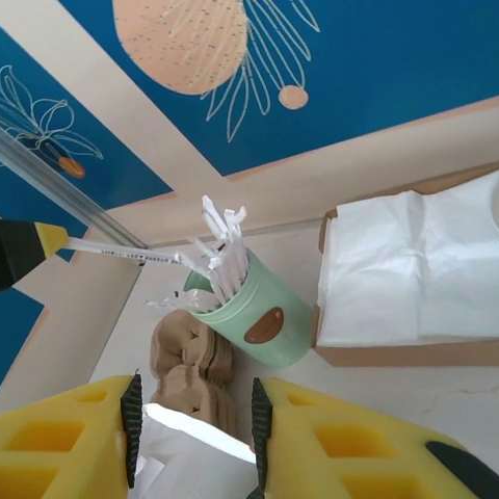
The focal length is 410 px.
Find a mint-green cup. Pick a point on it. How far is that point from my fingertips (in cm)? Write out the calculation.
Where the fingertips would meet: pixel (197, 395), depth ≈ 9.4 cm
Mint-green cup: pixel (263, 319), depth ≈ 48.3 cm
Forward = object depth - fingertip depth = 48.3 - 9.4 = 38.9 cm
Right of the fingertips ≈ 8.4 cm
Down from the fingertips ≈ 4.9 cm
Distance = √(forward² + right² + down²) = √(38.9² + 8.4² + 4.9²) = 40.1 cm
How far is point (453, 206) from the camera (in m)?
0.466
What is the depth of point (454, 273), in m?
0.421
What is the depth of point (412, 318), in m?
0.419
